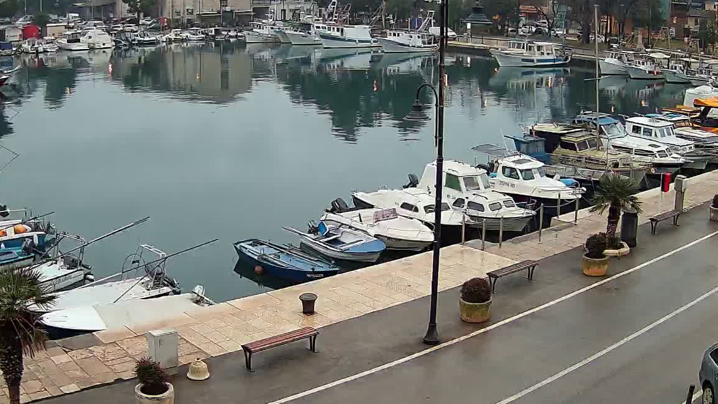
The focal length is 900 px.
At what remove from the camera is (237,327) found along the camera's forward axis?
67.4 ft

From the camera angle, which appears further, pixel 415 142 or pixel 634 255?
pixel 415 142

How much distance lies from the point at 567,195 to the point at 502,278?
14749 mm

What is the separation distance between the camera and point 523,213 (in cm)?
3536

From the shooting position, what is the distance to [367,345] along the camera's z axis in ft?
64.7

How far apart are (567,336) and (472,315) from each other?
211cm

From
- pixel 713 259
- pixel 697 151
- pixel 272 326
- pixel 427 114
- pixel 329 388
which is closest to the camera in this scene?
pixel 329 388

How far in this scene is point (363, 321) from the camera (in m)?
21.2

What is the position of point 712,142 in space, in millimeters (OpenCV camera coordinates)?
(18932, -3182, 50514)

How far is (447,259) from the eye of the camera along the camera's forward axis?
27.0m

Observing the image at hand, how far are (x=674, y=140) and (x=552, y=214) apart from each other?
1380 centimetres

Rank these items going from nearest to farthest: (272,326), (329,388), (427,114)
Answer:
(329,388)
(272,326)
(427,114)

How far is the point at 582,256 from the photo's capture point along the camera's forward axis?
2712 cm

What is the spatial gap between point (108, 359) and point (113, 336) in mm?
1409

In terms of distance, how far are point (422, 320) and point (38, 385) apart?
892 centimetres

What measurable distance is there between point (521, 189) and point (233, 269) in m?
13.0

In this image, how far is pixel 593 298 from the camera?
76.4 ft

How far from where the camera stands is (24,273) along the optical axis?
1544cm

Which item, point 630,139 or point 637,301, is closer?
point 637,301

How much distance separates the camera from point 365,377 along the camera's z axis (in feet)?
59.0

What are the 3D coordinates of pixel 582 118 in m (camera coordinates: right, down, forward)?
(12.77, -4.78, 53.23)

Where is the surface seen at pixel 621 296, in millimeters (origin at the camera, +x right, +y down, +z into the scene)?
(6592, 2386, 23453)
